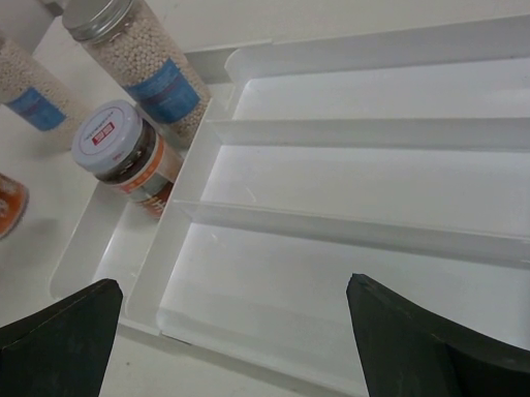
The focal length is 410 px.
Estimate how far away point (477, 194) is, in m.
0.26
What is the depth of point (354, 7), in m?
0.39
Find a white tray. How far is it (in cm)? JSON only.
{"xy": [402, 157], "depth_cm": 29.8}
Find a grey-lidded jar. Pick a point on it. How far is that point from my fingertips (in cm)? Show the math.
Where the fingertips would meet: pixel (233, 286), depth ≈ 14.9 cm
Grey-lidded jar: pixel (107, 17), depth ≈ 28.0 cm
Forward = object depth − fingertip depth = 28.0 − 14.9 = 13.1 cm
Right of the fingertips ≈ -9.2 cm
Down from the fingertips ≈ -17.0 cm
Straight-line distance = √(forward² + right² + down²) = √(13.1² + (-9.2)² + (-17.0)²) = 23.4 cm
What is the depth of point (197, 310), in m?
0.32
